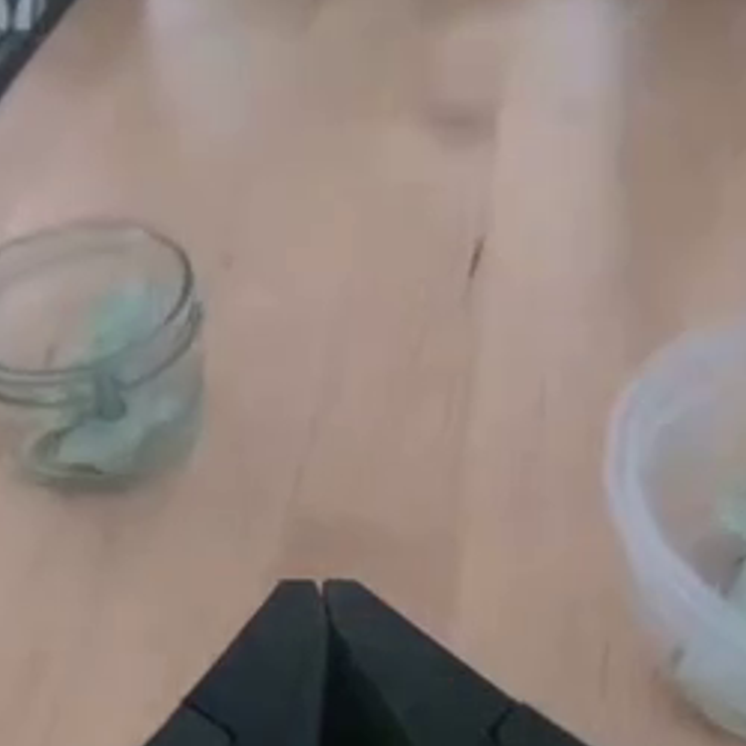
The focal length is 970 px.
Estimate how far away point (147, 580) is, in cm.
26.2
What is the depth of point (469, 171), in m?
0.374
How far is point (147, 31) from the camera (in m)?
0.492
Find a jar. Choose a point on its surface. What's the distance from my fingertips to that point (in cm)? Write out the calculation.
Where the fingertips would meet: at (331, 644), depth ≈ 10.9 cm
Jar: at (76, 320), depth ≈ 28.7 cm
Ahead = object depth - fingertip depth = 28.7 - 10.9 = 17.8 cm
Right of the fingertips ≈ -5.9 cm
Down from the fingertips ≈ -6.6 cm
Total distance = √(ahead² + right² + down²) = √(17.8² + (-5.9)² + (-6.6)²) = 19.9 cm
